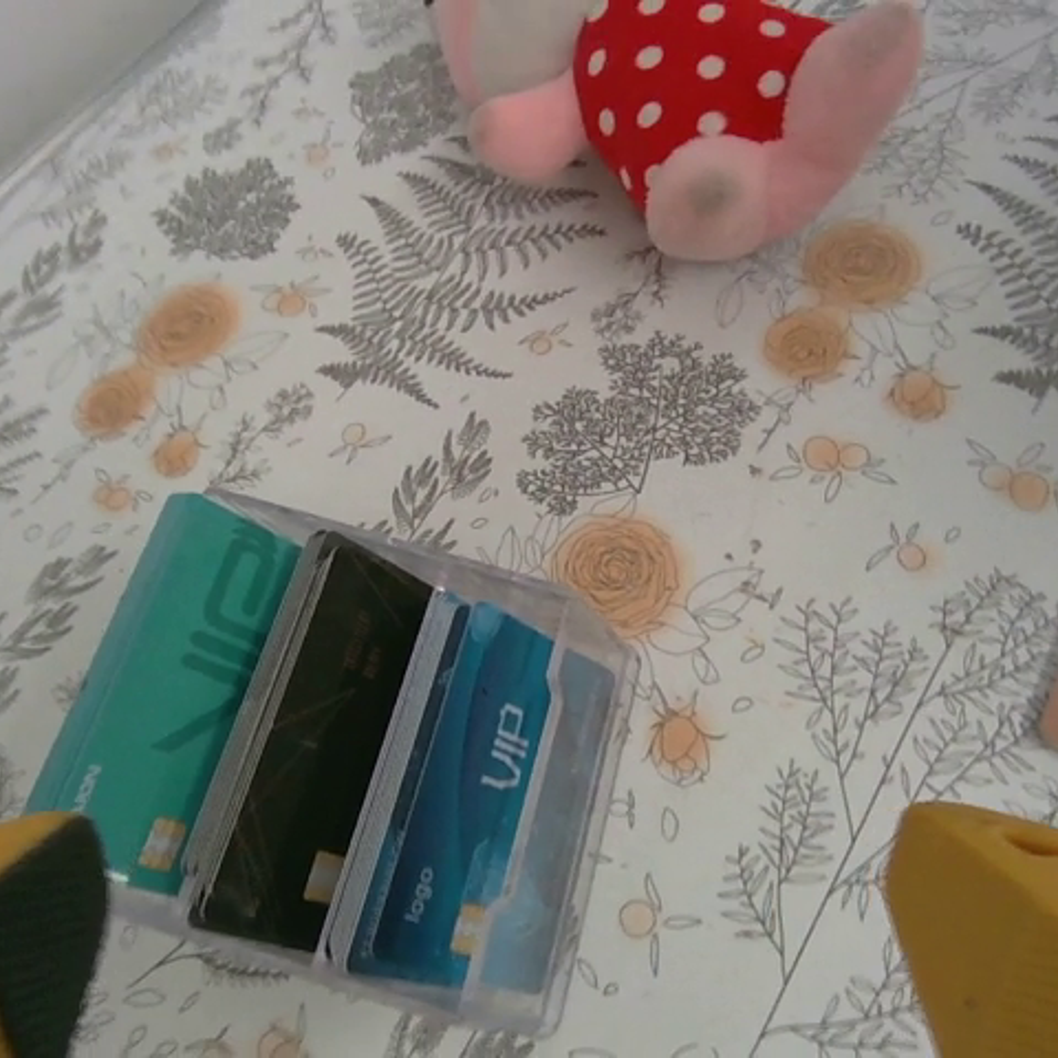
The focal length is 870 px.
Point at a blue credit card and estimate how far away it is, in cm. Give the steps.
Location: (448, 876)
Endpoints: (408, 979), (522, 622)
Span in the image = √((522 − 408)² + (979 − 622)²) = 375 px
True span ≈ 8.7 cm
Distance from the camera = focal length × true span / span in the image = 870 × 8.7 / 375 = 20.2 cm
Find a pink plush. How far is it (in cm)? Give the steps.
Location: (732, 111)
Endpoints: (470, 130), (884, 130)
Span in the image = 884 − 470 = 414 px
True span ≈ 13.6 cm
Distance from the camera = focal length × true span / span in the image = 870 × 13.6 / 414 = 28.6 cm
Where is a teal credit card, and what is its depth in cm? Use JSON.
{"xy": [139, 743], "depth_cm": 20.1}
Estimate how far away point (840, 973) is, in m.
0.22
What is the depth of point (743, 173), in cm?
26.1
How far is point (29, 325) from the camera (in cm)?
35.1
